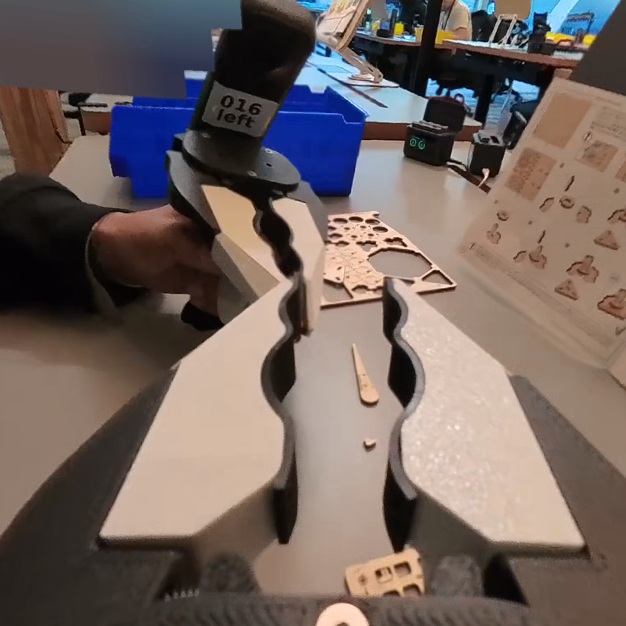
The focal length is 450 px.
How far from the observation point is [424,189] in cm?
64.2

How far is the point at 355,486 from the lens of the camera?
0.24 metres

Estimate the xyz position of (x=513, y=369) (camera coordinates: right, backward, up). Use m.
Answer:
(0.147, -0.317, -0.042)

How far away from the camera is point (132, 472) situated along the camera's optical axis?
7.4 centimetres

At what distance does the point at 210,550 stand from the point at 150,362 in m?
0.27

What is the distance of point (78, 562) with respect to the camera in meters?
0.06

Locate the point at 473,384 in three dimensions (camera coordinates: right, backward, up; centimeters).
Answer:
(3.3, -8.8, -1.5)

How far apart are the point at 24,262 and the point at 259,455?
33.4 centimetres

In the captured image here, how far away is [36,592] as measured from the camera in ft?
0.19

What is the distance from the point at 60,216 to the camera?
33.4 centimetres

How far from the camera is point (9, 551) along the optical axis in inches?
2.52

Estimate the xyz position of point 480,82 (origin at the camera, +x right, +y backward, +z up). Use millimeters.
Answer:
(1220, -3197, 1650)

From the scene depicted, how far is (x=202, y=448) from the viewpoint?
0.254 ft

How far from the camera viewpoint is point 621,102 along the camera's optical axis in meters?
0.32
